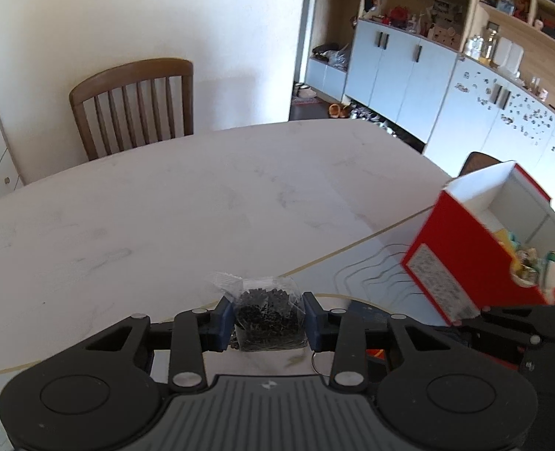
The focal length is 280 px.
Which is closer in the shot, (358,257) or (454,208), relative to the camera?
(454,208)

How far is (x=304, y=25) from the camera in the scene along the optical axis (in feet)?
7.659

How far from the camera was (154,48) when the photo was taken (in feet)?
2.538

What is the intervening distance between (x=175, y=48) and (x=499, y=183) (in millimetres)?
1049

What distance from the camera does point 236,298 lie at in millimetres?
134

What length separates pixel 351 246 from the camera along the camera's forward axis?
299 mm

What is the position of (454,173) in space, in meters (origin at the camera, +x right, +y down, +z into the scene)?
(1.311, -0.392, 1.717)

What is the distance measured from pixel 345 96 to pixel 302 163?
2396mm

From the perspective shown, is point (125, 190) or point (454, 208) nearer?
point (454, 208)

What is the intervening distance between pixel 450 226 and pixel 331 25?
308.8 centimetres

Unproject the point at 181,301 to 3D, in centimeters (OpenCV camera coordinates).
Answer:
(-8.6, 6.7, 23.0)

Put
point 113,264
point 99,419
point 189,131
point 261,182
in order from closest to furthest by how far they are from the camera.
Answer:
point 99,419 → point 113,264 → point 261,182 → point 189,131

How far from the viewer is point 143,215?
0.969 ft

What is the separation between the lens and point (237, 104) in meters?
1.133

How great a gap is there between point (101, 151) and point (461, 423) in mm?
1106

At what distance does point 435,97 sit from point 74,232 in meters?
2.167

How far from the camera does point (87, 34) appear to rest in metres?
0.588

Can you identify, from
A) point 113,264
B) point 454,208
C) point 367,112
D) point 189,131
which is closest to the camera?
point 454,208

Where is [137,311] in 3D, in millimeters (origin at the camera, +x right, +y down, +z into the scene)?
(-124, 76, 215)

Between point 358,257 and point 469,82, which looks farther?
point 469,82

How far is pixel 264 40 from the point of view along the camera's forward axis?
0.973m

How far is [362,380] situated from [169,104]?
1.044m

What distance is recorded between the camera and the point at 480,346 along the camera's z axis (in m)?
0.129
